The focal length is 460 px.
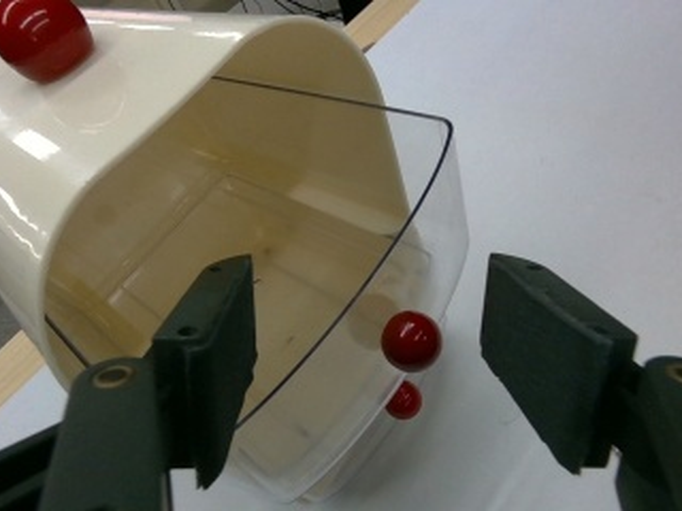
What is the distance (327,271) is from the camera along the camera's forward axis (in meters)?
0.312

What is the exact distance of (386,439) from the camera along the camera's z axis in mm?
252

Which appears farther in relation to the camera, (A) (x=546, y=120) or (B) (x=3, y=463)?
(A) (x=546, y=120)

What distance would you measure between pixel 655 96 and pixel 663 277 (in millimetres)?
158

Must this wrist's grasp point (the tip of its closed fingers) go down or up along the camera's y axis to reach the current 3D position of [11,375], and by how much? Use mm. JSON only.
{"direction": "down", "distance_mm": 101}

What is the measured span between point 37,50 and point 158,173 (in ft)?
0.485

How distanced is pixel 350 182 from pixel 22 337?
39.9 centimetres

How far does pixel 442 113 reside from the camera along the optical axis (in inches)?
15.81

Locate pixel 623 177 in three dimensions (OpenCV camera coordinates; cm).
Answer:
(18.5, -5.1, 30.6)

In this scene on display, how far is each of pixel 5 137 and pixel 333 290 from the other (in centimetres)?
20.8

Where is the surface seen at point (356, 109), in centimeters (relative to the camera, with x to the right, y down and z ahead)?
(0.6, -5.2, 16.5)

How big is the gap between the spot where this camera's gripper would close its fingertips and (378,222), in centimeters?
9.7

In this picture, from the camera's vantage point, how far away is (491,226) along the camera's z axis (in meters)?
0.316

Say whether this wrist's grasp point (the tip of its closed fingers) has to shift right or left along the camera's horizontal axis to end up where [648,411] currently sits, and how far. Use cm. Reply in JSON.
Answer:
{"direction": "right", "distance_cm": 3.4}

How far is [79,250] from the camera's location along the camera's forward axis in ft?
0.830

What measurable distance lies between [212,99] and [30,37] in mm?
108

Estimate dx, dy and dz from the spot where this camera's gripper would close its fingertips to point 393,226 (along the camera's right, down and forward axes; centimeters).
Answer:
(1.6, -2.0, 9.1)

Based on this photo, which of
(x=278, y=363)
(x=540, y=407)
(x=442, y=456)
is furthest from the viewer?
(x=278, y=363)

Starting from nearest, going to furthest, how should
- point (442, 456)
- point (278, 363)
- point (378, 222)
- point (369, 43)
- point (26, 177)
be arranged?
1. point (26, 177)
2. point (378, 222)
3. point (442, 456)
4. point (278, 363)
5. point (369, 43)

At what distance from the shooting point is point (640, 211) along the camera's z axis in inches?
11.31

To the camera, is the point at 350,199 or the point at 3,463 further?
the point at 350,199

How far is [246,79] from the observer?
7.70 inches

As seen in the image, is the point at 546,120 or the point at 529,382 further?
the point at 546,120

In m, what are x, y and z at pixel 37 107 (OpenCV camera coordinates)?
(-0.085, -0.042, 0.127)

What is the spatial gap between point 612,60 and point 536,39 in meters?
0.075

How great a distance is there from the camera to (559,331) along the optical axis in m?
0.077

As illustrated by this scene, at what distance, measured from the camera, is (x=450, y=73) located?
1.421 ft
